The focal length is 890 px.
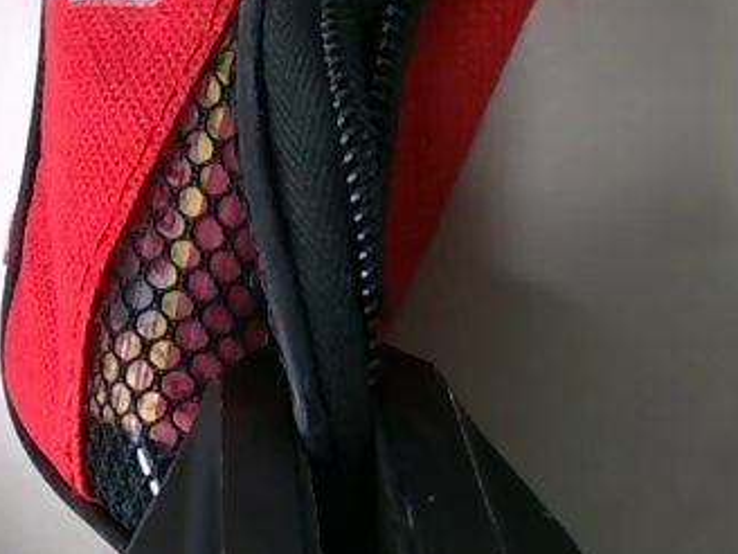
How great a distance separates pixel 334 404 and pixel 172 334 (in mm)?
27

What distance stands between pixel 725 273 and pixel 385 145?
0.127 feet

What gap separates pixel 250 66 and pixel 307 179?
0.013m

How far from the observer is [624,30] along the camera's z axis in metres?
0.106

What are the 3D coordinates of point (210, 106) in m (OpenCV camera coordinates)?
(-0.017, -0.018, 0.095)

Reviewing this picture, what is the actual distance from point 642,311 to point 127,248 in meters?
0.057

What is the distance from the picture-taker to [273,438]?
72 mm

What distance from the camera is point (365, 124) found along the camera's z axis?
0.271 feet

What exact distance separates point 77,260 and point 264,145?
0.113ft

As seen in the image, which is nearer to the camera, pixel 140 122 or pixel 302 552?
pixel 302 552

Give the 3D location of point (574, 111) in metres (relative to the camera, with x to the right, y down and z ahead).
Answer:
(0.023, -0.019, 0.109)

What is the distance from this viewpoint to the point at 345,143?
8.1 cm

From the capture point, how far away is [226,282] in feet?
0.304

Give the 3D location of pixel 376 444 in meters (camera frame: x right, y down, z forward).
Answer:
(0.000, 0.014, 0.075)

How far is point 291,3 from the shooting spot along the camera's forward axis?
8.3 cm

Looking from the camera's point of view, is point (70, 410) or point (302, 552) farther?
point (70, 410)

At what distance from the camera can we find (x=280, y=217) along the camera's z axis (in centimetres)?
8.2

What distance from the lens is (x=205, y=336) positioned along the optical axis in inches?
3.70

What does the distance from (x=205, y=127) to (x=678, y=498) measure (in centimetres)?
6.3

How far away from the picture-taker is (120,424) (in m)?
0.100
